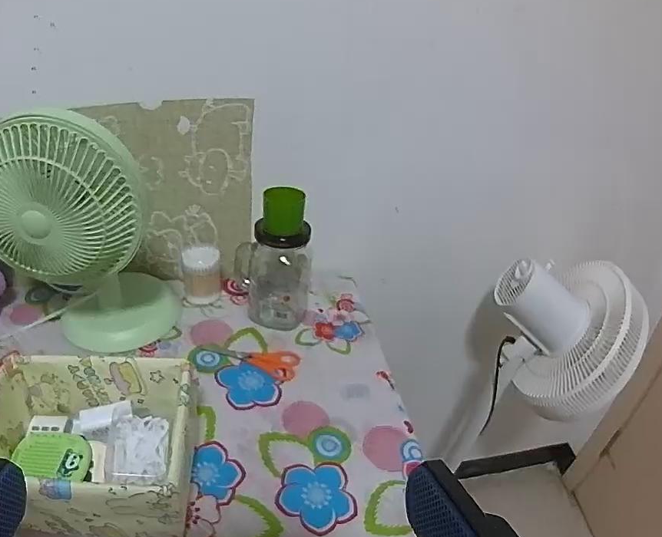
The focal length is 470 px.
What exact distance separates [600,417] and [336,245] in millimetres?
1021

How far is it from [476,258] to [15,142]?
0.75 meters

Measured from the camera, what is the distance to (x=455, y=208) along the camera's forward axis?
2.574 ft

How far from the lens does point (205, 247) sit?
66.5 cm

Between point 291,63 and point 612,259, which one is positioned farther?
point 612,259

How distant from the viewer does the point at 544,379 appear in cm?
72.8

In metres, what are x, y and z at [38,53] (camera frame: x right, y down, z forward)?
(-0.365, -0.308, 0.499)

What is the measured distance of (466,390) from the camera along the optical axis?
3.408 feet

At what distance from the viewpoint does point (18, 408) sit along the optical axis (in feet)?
1.28

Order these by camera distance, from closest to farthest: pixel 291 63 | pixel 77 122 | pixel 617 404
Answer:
pixel 77 122, pixel 291 63, pixel 617 404

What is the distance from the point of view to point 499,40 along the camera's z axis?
0.65 m

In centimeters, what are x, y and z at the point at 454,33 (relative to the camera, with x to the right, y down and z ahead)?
(20.1, -34.9, 63.1)

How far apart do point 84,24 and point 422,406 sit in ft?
3.19

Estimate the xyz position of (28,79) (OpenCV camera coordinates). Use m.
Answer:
(-0.389, -0.277, 0.511)

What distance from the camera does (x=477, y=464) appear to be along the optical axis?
4.253ft

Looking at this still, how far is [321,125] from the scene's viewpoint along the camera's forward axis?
26.04 inches

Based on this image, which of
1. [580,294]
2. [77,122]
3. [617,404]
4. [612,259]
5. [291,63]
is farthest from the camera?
[617,404]

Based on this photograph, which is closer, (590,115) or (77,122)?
(77,122)

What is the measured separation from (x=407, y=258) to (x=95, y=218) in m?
0.53

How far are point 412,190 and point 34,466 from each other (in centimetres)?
64.7

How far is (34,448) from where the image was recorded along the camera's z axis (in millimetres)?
362

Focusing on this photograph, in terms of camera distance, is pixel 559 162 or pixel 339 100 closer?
pixel 339 100

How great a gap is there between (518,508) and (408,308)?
844 mm
